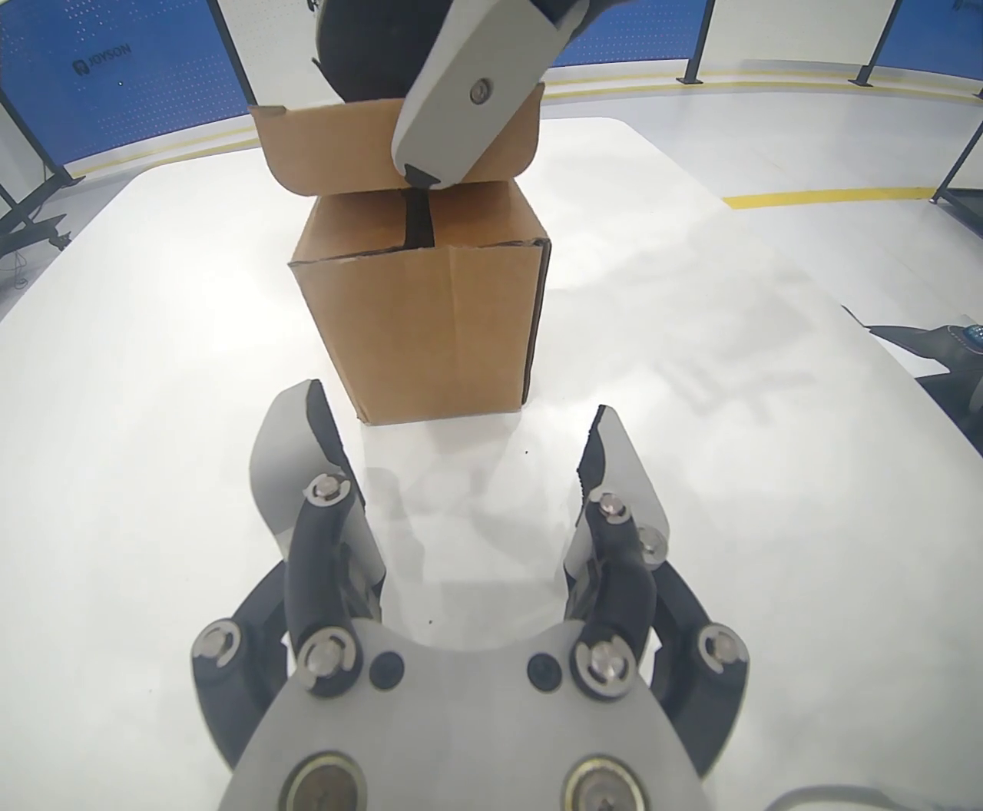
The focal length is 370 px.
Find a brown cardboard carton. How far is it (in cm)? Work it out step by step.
Location: (421, 291)
Edges: (291, 268), (549, 248)
Apparent span = √((549 - 291)² + (268 - 248)²) = 259 px
Physical span ≈ 8.2 cm
Distance from the camera = focal length × physical span / apparent span = 370 × 8.2 / 259 = 11.7 cm
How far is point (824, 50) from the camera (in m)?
2.328
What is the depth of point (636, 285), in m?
0.241
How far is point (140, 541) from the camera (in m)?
0.149
